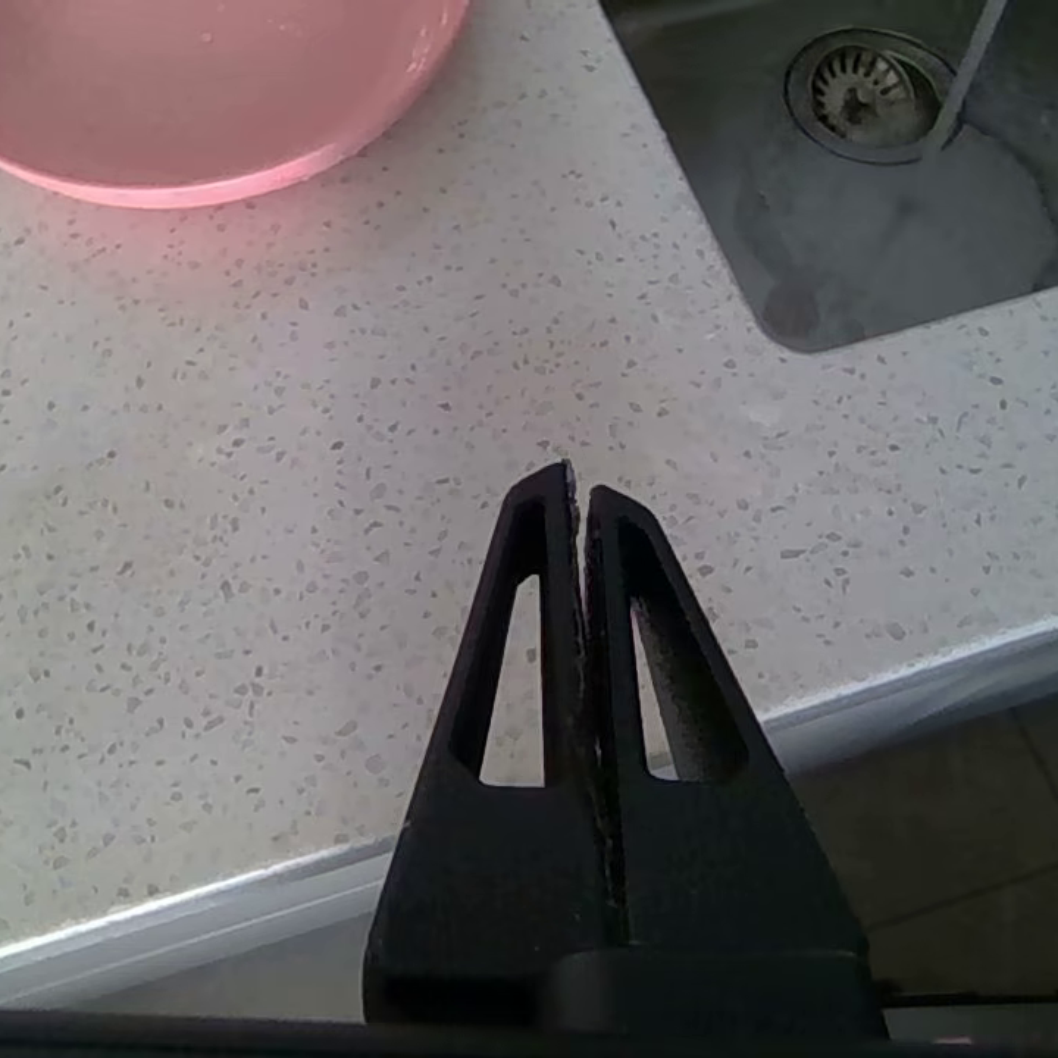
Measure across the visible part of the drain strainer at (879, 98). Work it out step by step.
Physical span ~ 10.1 cm
Opposite edges: (790, 65), (935, 120)
Span in the image = sqrt((935 - 790)**2 + (120 - 65)**2) = 155 px
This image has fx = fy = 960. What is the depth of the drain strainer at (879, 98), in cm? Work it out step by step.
Distance = focal length * physical span / span in the image = 960 * 10.1 / 155 = 62.6 cm
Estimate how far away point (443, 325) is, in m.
0.303
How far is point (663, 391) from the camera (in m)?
0.293
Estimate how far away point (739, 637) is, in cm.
26.4
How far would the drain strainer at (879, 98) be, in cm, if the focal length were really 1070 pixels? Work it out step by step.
Distance = focal length * physical span / span in the image = 1070 * 10.1 / 155 = 69.7 cm
